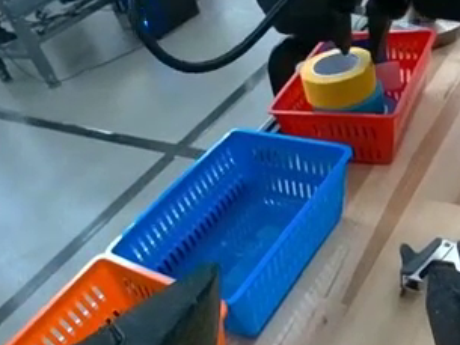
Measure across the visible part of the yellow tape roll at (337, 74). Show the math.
Physical size ≈ 5.9 cm
Edges: (303, 84), (375, 73)
Apparent size = √((375 − 303)² + (84 − 73)²) = 73 px
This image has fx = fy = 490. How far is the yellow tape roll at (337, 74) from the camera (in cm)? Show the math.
Depth = focal length × physical size / apparent size = 490 × 5.9 / 73 = 39.6 cm
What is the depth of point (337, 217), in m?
0.373
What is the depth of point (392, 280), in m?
0.325
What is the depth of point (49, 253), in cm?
189.1
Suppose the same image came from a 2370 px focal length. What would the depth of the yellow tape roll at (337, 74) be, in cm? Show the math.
Depth = focal length × physical size / apparent size = 2370 × 5.9 / 73 = 191.5 cm
